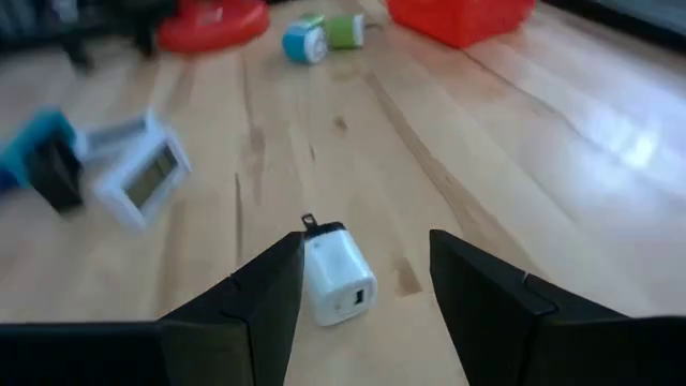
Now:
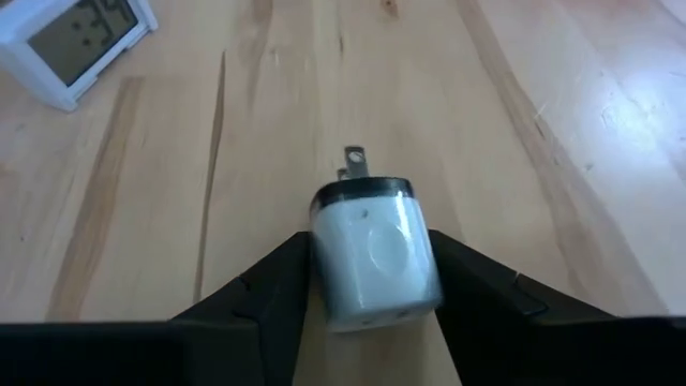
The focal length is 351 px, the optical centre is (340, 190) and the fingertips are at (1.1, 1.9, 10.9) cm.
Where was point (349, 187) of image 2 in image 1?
[308, 232]
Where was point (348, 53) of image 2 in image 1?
[318, 159]
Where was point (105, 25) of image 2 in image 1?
[161, 172]
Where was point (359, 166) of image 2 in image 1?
[312, 224]
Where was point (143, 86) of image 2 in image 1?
[186, 205]
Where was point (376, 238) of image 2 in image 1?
[325, 255]
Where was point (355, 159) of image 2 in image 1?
[308, 221]
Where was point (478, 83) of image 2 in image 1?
[405, 161]
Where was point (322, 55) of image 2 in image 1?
[300, 164]
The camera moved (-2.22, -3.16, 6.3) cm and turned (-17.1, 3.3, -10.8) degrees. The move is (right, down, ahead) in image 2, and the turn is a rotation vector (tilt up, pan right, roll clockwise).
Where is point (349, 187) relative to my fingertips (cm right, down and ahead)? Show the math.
In image 1: (308, 232)
Lens distortion: small
Without the rotation = (308, 232) rotated by (17.1, -3.3, 10.8) degrees = (290, 118)
Disparity in y = 118 - 187 = -69 px
Pixels from centre = 118 - 190 = -72 px
Depth = (focal length * move down - pixels from centre * move ahead) / disparity = (351 * (-3.16) - (-72) * 6.3) / (-69) = (-1109.16 - (-453.6)) / (-69) = -655.56 / (-69) = 9.5 cm
Right of the camera = (x - centre x) * depth / focal length = (349 - 340) * 9.5 / 351 = 0.2 cm
Down from the camera = (y - centre y) * depth / focal length = (187 - 190) * 9.5 / 351 = -0.1 cm
From the fingertips = (right, down, depth) - fingertips = (0.2, -0.1, 9.5) - (1.1, 1.9, 10.9) = (-0.9, -2.0, -1.4) cm
Is that point where the fingertips would close? no
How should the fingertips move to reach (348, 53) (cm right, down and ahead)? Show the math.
In image 1: (318, 159)
Lens distortion: small
Without the rotation = (318, 159) rotated by (17.1, -3.3, 10.8) degrees = (312, 41)
Disparity in x = 312 - 348 = -36 px
Pixels from centre = 312 - 340 = -28 px
Depth = (focal length * move right - pixels from centre * move ahead) / disparity = (351 * (-2.22) - (-28) * 6.3) / (-36) = (-779.22 - (-176.4)) / (-36) = -602.82 / (-36) = 16.7 cm
Right of the camera = (x - centre x) * depth / focal length = (348 - 340) * 16.7 / 351 = 0.4 cm
Down from the camera = (y - centre y) * depth / focal length = (53 - 190) * 16.7 / 351 = -6.5 cm
From the fingertips = (right, down, depth) - fingertips = (0.4, -6.5, 16.7) - (1.1, 1.9, 10.9) = (-0.7, -8.4, 5.8) cm
Is that point where the fingertips would close? no
